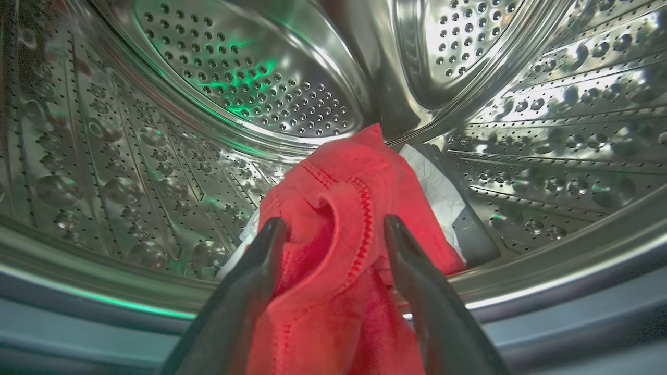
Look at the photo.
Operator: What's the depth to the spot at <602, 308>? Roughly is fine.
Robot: 10 cm
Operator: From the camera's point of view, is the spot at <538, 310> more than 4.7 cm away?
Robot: yes
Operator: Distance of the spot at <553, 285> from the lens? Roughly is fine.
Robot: 11 cm
